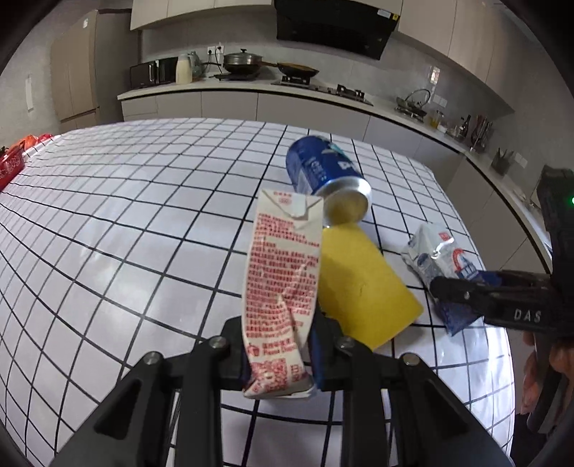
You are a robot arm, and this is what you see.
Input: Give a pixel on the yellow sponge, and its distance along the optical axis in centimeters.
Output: (359, 284), 14.3 centimetres
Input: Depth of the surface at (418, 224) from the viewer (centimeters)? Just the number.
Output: 24.3
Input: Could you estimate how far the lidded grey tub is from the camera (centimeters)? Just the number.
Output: not in this picture
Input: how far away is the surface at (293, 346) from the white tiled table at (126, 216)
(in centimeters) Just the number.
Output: 21.7
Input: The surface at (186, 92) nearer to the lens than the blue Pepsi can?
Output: no
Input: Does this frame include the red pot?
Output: no
